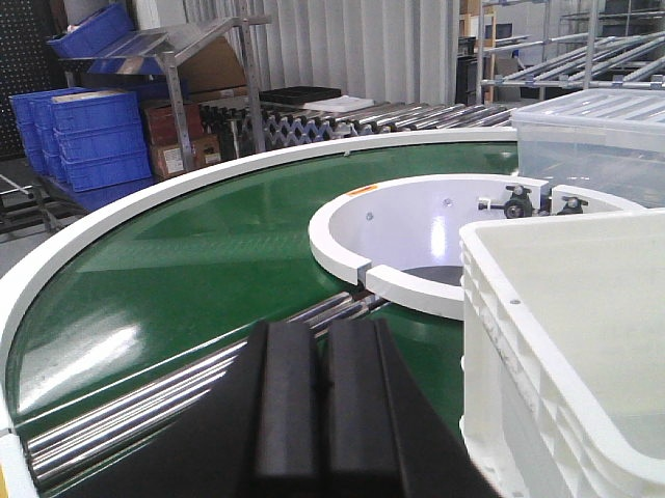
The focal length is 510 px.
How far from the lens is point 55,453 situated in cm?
55.5

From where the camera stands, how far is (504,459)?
1.570 feet

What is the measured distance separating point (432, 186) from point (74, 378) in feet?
2.821

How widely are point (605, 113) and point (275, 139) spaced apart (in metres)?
2.009

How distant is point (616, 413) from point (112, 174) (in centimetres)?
285.1

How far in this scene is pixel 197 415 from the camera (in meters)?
0.085

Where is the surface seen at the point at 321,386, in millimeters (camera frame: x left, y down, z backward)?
(0, 29, -95)

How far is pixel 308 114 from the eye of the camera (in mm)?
2689

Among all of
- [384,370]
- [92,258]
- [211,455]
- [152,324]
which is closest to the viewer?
[211,455]

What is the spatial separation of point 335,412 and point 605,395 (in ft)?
1.690

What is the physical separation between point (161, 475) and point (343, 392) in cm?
3.4

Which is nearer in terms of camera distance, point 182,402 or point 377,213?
point 182,402

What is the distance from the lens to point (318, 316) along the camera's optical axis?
767 mm

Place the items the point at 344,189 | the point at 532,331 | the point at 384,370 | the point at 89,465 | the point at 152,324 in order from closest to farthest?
1. the point at 384,370
2. the point at 532,331
3. the point at 89,465
4. the point at 152,324
5. the point at 344,189

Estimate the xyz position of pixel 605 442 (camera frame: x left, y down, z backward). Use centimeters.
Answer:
(-12.5, 9.4, -22.7)

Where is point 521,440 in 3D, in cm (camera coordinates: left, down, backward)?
(-16.8, 17.8, -43.3)

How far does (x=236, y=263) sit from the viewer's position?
97.2 centimetres

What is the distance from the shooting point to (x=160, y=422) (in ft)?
1.925

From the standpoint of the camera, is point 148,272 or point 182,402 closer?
point 182,402

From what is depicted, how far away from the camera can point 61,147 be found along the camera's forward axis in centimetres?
279.3

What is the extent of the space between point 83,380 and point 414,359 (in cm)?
42.6

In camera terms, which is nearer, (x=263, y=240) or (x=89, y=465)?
(x=89, y=465)

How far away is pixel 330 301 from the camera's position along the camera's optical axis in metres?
0.804
